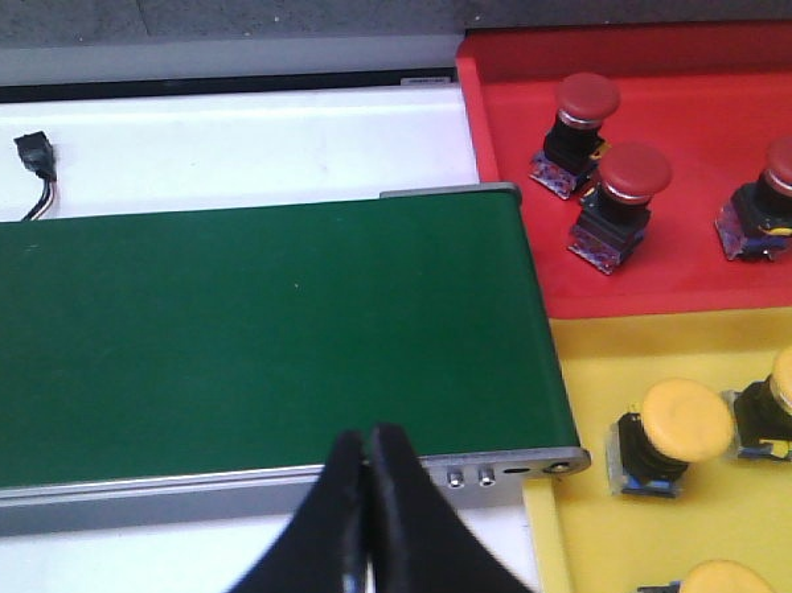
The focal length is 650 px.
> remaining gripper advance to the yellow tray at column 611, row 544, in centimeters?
16.5 cm.
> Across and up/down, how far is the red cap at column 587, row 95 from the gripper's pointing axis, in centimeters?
12.7 cm right, 4.9 cm up.
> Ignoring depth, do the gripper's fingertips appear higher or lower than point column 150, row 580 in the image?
Higher.
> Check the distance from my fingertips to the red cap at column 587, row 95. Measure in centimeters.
33.8 cm.
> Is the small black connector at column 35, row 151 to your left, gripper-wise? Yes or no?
Yes.
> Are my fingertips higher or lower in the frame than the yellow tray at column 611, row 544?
Higher.
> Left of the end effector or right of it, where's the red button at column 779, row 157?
Right.
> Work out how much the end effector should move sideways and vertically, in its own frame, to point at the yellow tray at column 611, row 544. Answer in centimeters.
11.8 cm right, 15.5 cm down.
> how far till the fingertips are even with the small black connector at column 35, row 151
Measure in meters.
0.369 m.
